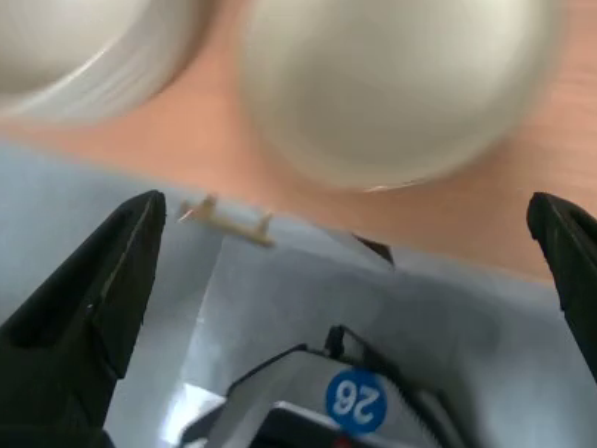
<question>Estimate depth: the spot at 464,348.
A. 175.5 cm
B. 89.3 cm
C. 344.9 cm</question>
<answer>B.</answer>
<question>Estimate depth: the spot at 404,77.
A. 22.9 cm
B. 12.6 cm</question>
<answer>A.</answer>
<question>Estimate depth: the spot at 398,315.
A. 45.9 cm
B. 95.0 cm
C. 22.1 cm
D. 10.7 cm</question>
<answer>B.</answer>
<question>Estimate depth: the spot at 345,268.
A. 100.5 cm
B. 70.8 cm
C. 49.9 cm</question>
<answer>A.</answer>
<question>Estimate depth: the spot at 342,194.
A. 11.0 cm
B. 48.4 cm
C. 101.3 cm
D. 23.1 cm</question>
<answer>D.</answer>
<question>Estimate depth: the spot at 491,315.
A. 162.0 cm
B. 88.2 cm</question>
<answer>B.</answer>
